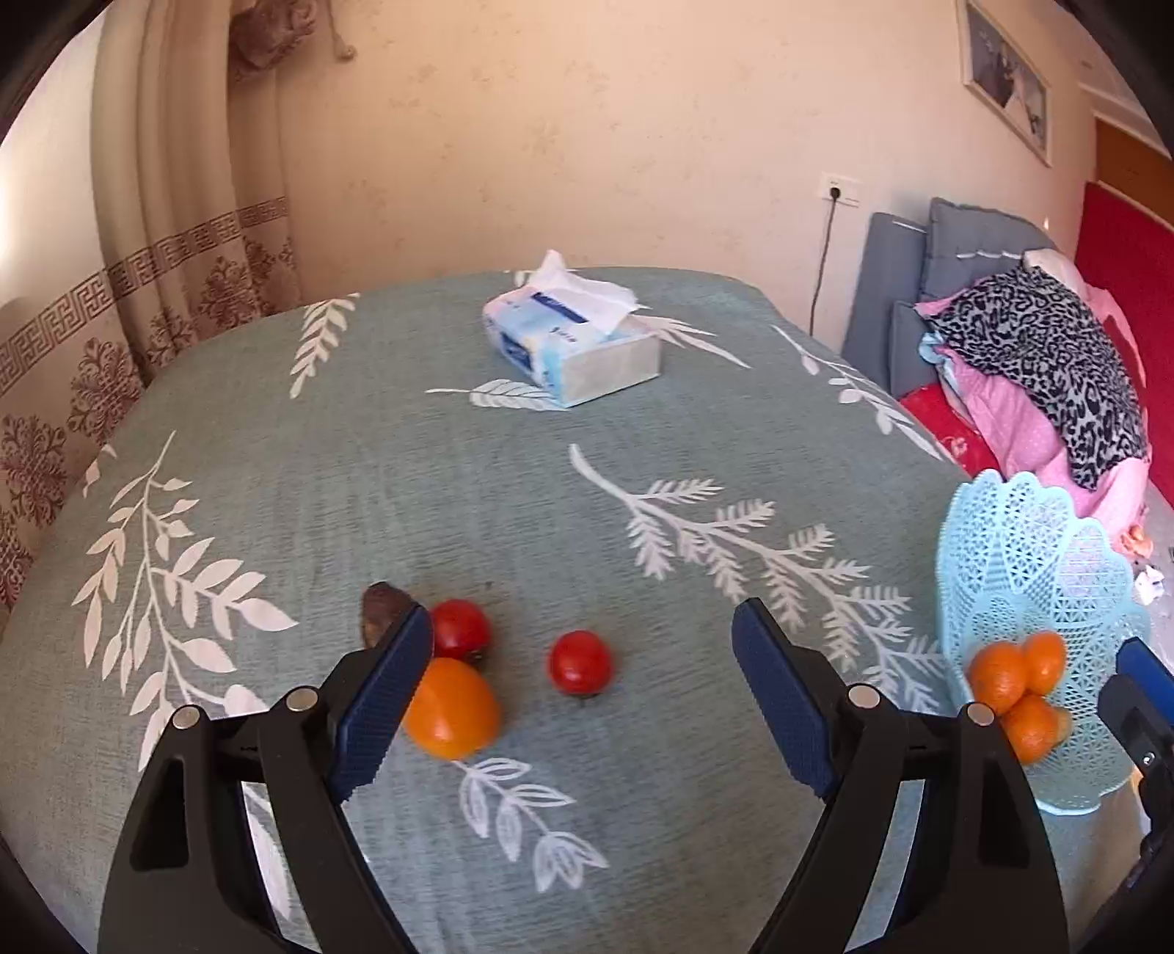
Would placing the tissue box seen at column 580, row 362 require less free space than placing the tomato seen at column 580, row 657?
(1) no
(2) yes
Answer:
(1)
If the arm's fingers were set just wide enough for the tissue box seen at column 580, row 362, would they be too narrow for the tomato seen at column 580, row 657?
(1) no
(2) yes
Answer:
(1)
